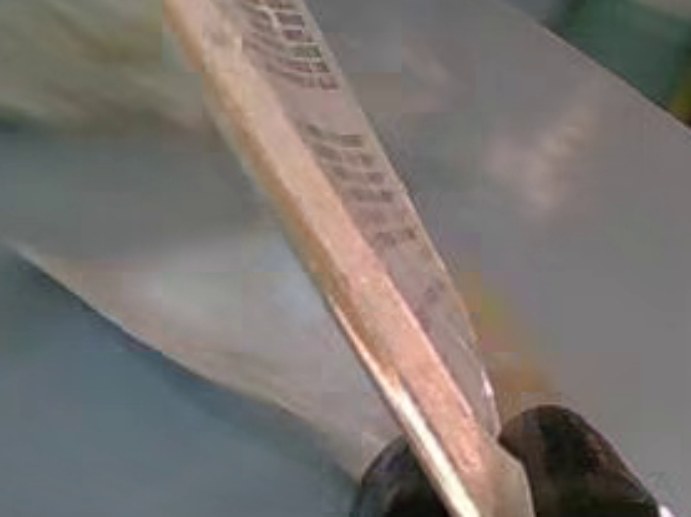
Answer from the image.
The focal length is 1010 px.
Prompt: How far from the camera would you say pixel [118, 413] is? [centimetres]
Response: It's 19.2 cm away.

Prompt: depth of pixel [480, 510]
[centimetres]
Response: The depth is 6.6 cm.

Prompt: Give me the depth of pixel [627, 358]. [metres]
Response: Roughly 0.322 m.

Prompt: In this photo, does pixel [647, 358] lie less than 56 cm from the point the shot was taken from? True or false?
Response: True.

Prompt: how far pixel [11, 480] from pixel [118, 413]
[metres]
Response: Looks like 0.029 m.

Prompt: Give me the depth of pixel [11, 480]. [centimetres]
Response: I'd estimate 16.7 cm.

